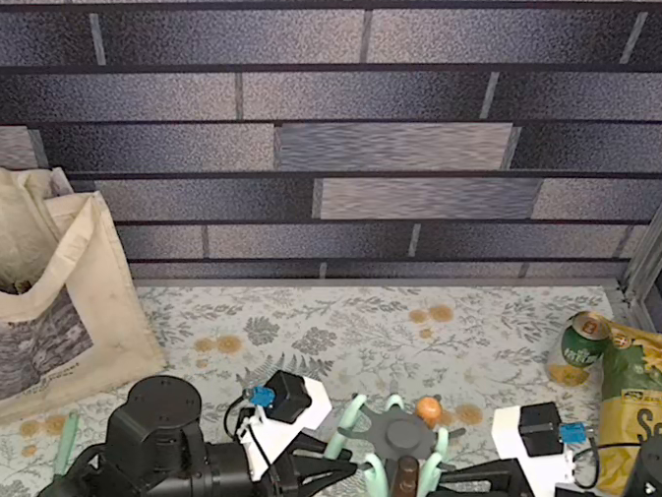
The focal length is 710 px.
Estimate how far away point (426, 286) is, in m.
1.243
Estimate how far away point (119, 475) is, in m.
0.547
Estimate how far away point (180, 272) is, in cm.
126.4
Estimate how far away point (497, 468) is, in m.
0.600
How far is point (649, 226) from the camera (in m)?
1.182
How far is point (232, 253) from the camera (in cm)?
123.5
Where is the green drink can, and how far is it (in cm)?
(587, 333), 102.2 cm
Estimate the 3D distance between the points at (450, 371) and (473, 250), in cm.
24.7
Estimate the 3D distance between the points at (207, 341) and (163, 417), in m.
0.641
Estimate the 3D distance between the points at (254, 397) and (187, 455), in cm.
7.0
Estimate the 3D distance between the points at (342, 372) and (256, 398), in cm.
58.9
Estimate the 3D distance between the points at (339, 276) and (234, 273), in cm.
18.8
